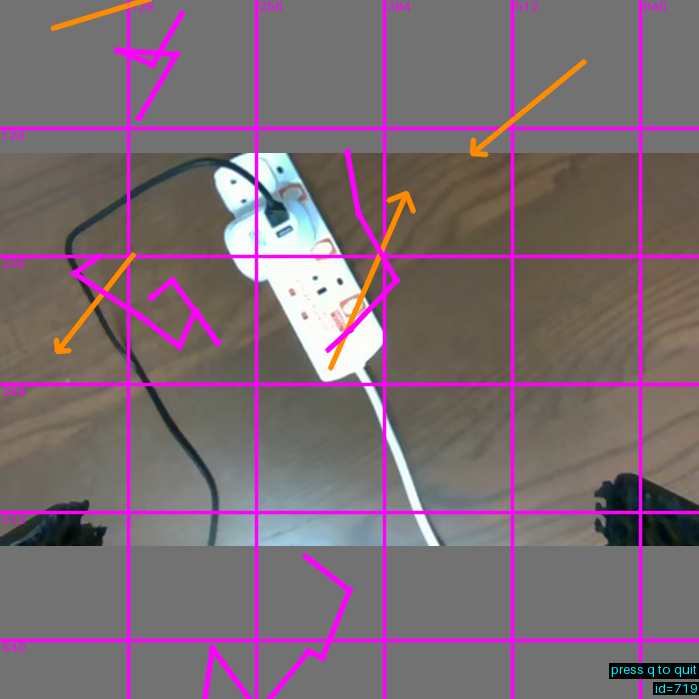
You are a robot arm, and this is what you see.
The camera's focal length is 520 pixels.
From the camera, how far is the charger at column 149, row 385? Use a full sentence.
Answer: From the lens, the charger at column 149, row 385 is about 45.1 cm away.
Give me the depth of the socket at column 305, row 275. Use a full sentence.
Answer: The distance between the camera and the socket at column 305, row 275 comes out to 43.3 cm.
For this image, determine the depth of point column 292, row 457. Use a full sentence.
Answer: The camera sees point column 292, row 457 at a depth of 45.3 cm.
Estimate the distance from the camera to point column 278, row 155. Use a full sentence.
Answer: The estimated depth of point column 278, row 155 from the camera is 44.1 cm.
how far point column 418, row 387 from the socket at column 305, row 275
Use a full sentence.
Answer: The direct distance between point column 418, row 387 and the socket at column 305, row 275 works out to 13.9 cm.
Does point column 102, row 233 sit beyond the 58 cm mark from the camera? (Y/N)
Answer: N
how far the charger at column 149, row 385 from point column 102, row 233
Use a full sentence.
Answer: Measured point to point, the charger at column 149, row 385 and point column 102, row 233 are 14.4 cm apart.
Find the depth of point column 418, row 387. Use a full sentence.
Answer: In camera coordinates, point column 418, row 387 has a depth of 45.9 cm.
